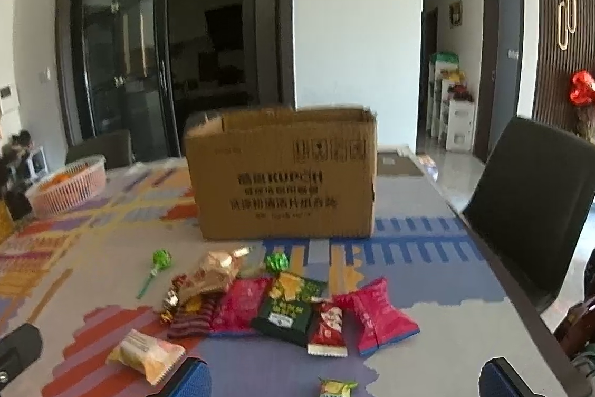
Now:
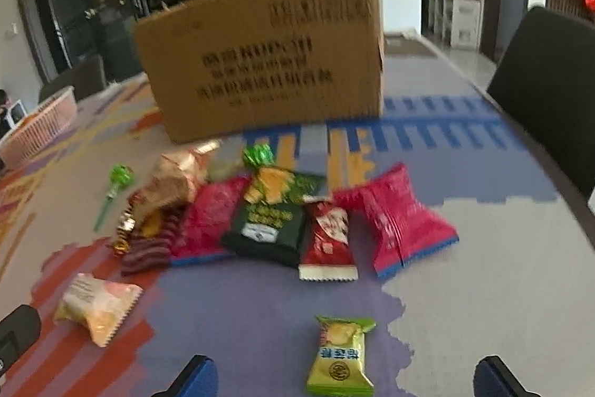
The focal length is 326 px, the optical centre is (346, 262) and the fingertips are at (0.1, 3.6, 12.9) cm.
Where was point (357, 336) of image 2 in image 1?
[345, 389]
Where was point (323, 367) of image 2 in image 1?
out of view
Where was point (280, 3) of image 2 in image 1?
[302, 142]
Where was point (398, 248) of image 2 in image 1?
[376, 336]
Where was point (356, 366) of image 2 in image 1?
out of view
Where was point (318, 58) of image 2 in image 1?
[327, 188]
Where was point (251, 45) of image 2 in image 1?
[277, 172]
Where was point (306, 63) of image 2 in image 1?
[317, 191]
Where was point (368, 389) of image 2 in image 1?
out of view
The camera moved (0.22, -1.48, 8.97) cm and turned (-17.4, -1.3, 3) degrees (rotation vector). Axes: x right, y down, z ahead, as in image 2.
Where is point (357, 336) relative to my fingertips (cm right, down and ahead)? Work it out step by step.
Match in image 1: (345, 389)
Lens distortion: too large to triangulate
Estimated depth ≈ 15.3 cm
Right of the camera = (x - centre x) × depth / focal length = (357 - 346) × 15.3 / 326 = 0.5 cm
Down from the camera = (y - centre y) × depth / focal length = (336 - 262) × 15.3 / 326 = 3.5 cm
Offset = (right, down, depth) - fingertips = (0.5, 3.5, 15.3) - (0.1, 3.6, 12.9) = (0.4, -0.1, 2.4) cm
If I closed now, would that point be between the fingertips? no
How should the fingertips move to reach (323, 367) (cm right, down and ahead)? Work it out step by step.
Match in image 1: out of view, so can't triangulate
Estimated depth ≈ 14.6 cm
Right of the camera ≈ -1.1 cm
Down from the camera ≈ 4.9 cm
Offset = (right, down, depth) - fingertips = (-1.1, 4.9, 14.6) - (0.1, 3.6, 12.9) = (-1.2, 1.3, 1.7) cm
If I closed now, would that point be between the fingertips? maybe
